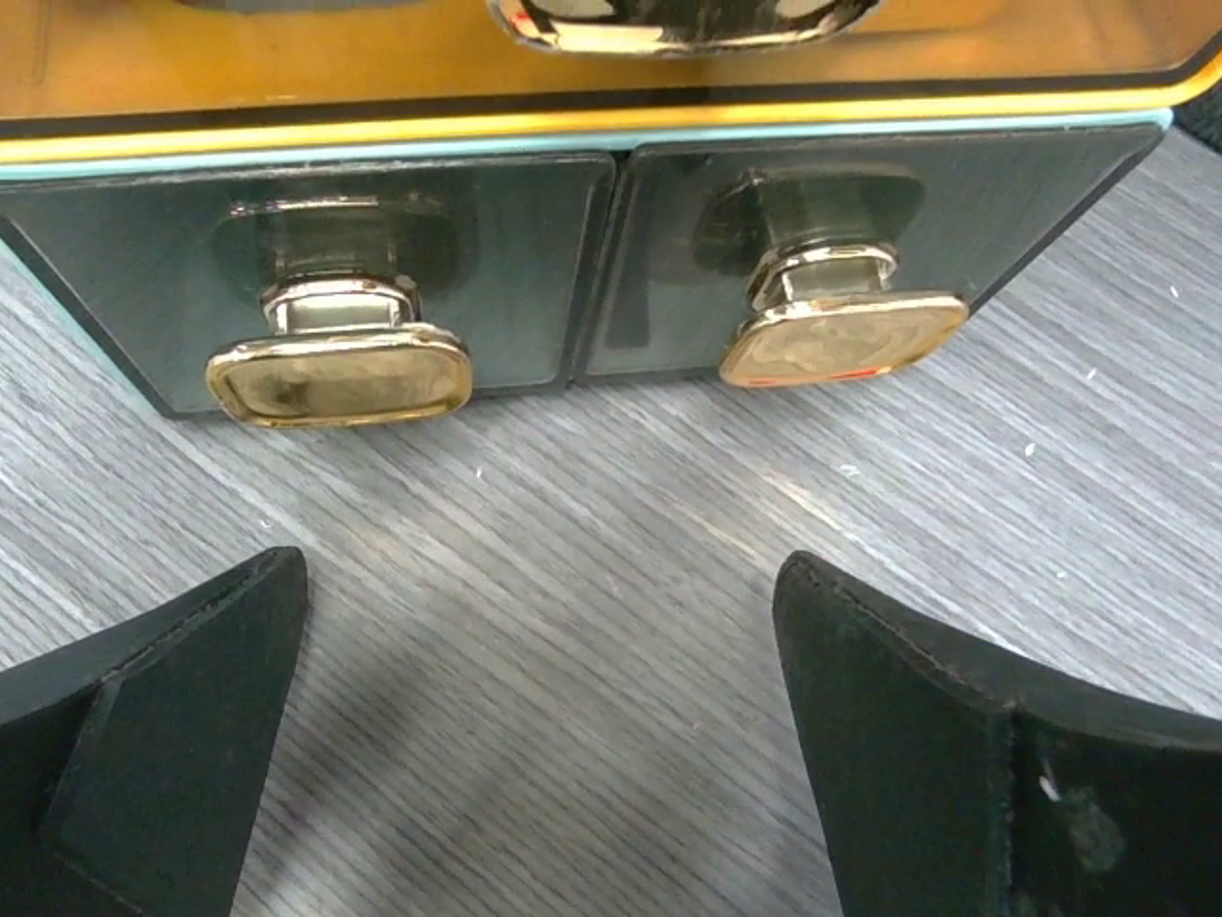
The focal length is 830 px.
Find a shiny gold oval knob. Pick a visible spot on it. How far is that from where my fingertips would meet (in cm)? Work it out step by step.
Where the fingertips would meet: at (532, 569), depth ≈ 14.9 cm
Shiny gold oval knob: at (354, 367), depth ≈ 11.8 cm
Ahead = object depth − fingertip depth = 11.8 − 14.9 = -3.1 cm
Right of the fingertips ≈ -2.5 cm
Down from the fingertips ≈ -3.3 cm
Total distance = √(ahead² + right² + down²) = √((-3.1)² + (-2.5)² + (-3.3)²) = 5.2 cm
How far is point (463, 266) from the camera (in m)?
0.12
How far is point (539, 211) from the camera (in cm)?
11.2
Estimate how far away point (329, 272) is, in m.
0.12
